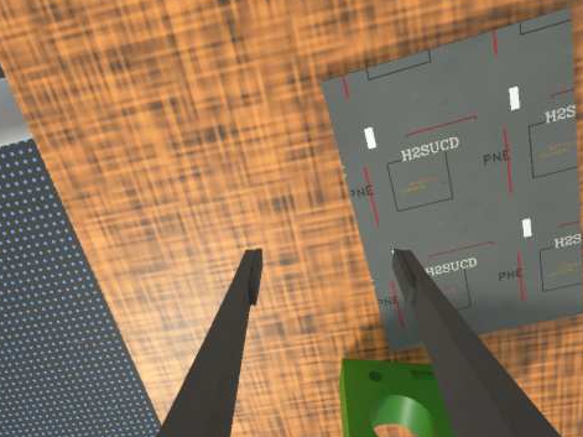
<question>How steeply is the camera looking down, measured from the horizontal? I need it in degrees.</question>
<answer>67</answer>
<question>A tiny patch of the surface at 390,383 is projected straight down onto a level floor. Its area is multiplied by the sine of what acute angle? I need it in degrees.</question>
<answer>0</answer>
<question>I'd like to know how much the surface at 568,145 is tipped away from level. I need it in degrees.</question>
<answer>0</answer>
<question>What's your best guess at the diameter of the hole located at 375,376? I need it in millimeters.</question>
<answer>9</answer>
